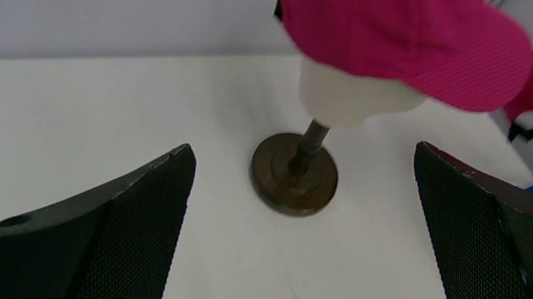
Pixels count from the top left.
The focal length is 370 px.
Which direction, as seen by the camera, would carry the brim away from the pink hat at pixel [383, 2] rather than toward it: left or right?
right
Which direction, right or left, in the camera's frame, would you tell someone to slide the gripper so it sits level with the pink hat side to side?
right
If a pan meant to centre the brim went the wrong way, which edge of the view would the brim drift toward, right or left?
right
If you cropped rows off the bottom of the photo one at a time, which of the pink hat or the brim would disappear first?
the brim
